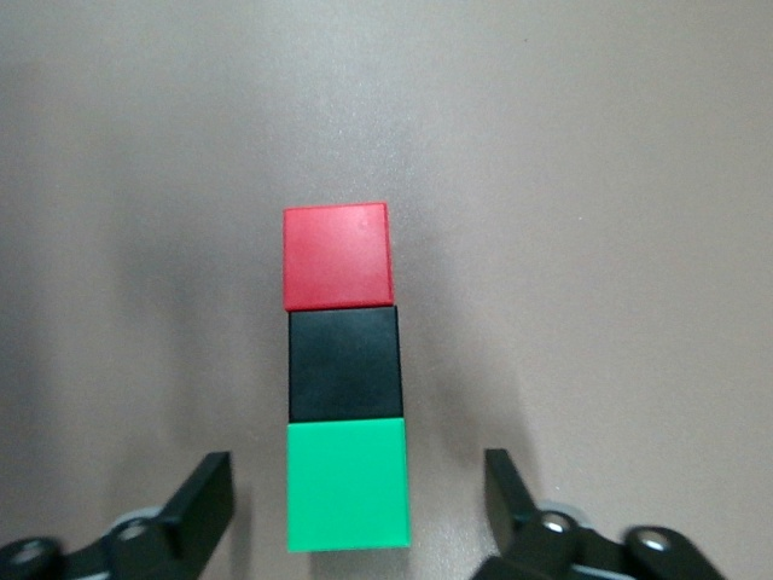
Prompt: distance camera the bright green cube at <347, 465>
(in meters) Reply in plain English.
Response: The image puts the bright green cube at <347, 465> at a depth of 0.127 m.

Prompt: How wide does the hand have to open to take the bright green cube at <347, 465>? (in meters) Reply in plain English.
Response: Width-wise, the bright green cube at <347, 465> comes in at 0.032 m.

